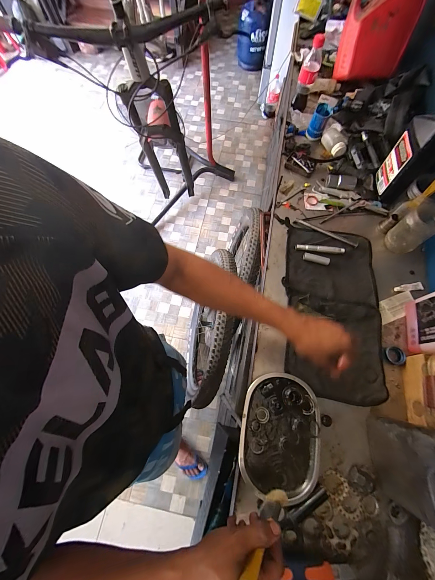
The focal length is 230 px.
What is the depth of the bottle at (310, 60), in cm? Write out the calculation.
Endpoints: (322, 33), (301, 93)
Actual size ≈ 19.8 cm
Size in pixels = √((322 − 301)² + (93 − 33)²) = 64 px
Distance from the camera = focal length × actual size / size in pixels = 230 × 19.8 / 64 = 71.2 cm
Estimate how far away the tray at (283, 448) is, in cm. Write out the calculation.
Endpoints: (288, 373), (288, 506)
Actual size ≈ 26.9 cm
Size in pixels = 506 − 373 = 133 px
Distance from the camera = focal length × actual size / size in pixels = 230 × 26.9 / 133 = 46.5 cm
